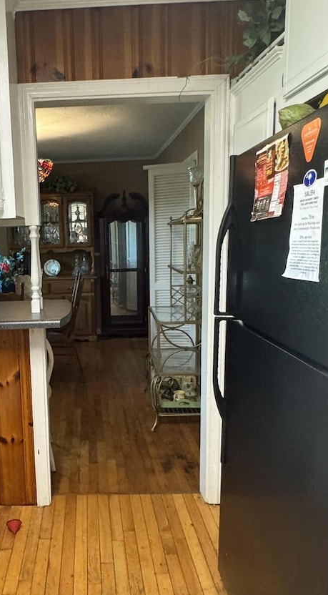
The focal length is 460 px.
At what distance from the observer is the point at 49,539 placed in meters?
2.11

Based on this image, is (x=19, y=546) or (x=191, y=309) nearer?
(x=19, y=546)

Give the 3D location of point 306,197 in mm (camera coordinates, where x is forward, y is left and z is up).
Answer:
(1038, -319, 222)

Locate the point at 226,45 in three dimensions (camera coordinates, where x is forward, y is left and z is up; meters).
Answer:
(2.14, -0.28, 1.16)

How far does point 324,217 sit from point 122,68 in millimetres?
1575

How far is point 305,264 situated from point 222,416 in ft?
2.77

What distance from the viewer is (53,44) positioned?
2.13 meters

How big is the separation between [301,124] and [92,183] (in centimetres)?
565

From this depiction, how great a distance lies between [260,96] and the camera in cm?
180

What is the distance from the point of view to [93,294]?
20.1ft

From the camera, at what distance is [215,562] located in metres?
1.98

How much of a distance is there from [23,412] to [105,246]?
4207mm

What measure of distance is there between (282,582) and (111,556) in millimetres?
1059

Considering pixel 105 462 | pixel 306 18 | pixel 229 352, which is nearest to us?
pixel 306 18

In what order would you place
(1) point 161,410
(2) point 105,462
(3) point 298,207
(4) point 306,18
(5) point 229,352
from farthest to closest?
(1) point 161,410
(2) point 105,462
(5) point 229,352
(4) point 306,18
(3) point 298,207

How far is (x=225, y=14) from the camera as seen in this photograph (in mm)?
2124

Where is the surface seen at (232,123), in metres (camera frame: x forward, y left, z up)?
(2.15, -0.32, 0.81)

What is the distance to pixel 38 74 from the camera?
7.04 feet

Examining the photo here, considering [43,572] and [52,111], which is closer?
[43,572]

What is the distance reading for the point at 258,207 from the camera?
1335 millimetres

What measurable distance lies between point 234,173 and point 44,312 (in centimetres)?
113

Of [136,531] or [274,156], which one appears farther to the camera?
[136,531]

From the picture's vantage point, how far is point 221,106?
216 cm
